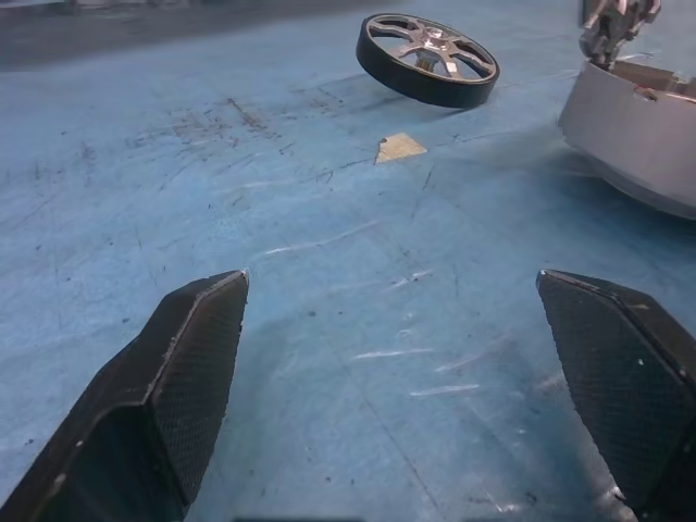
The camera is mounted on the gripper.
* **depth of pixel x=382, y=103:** 25.3 centimetres
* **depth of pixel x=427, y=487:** 9.0 centimetres
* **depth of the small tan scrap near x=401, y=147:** 20.9 centimetres
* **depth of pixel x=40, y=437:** 10.3 centimetres
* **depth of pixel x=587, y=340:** 8.0 centimetres
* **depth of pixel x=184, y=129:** 23.9 centimetres
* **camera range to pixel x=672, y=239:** 14.8 centimetres
